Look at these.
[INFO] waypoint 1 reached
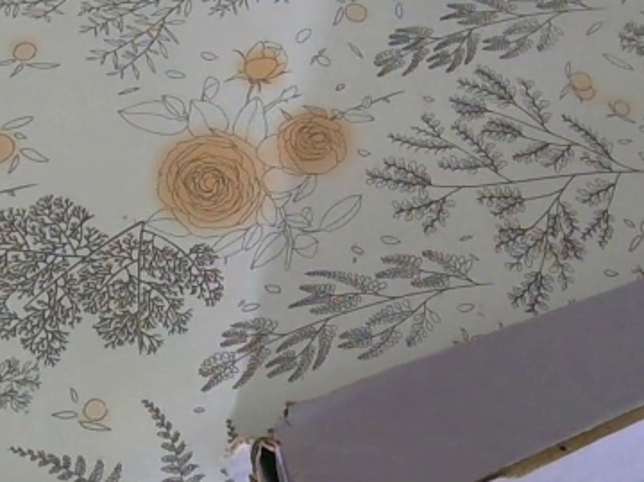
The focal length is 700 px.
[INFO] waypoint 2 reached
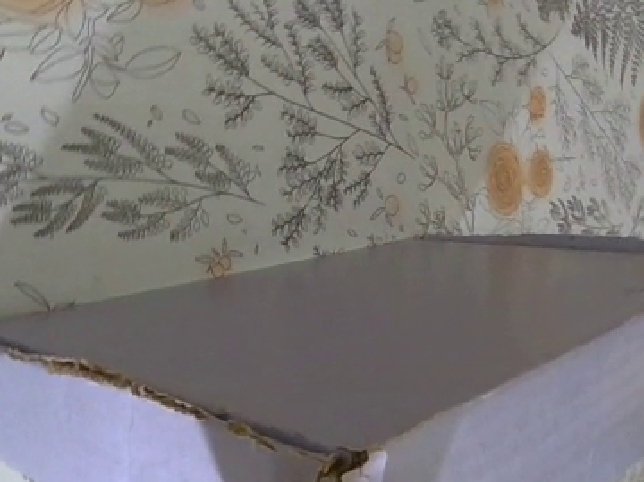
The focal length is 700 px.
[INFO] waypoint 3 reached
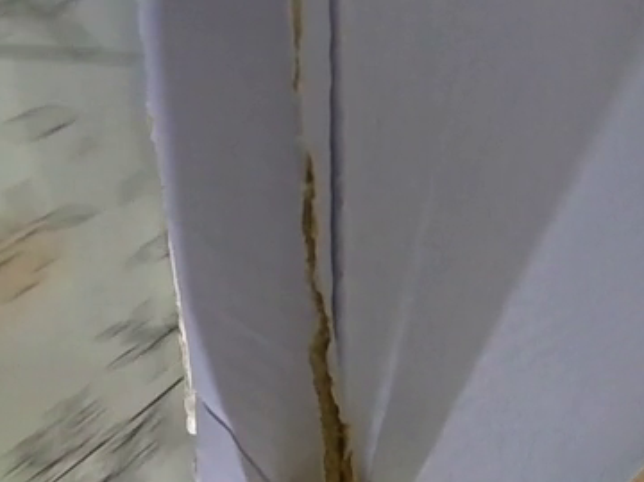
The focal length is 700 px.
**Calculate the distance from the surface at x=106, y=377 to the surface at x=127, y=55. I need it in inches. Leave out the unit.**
1.7

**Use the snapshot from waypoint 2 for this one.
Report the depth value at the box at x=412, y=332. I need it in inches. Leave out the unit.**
5.7

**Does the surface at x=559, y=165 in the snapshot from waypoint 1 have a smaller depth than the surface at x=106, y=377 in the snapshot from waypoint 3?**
no

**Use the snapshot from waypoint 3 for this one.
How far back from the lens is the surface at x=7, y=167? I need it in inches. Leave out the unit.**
3.2

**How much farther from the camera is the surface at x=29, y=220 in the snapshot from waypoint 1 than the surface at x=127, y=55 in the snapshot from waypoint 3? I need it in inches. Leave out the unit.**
6.1

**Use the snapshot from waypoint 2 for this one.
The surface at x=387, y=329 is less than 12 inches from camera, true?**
yes

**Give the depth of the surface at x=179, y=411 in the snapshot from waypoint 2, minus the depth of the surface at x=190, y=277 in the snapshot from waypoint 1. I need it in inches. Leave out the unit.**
-5.5

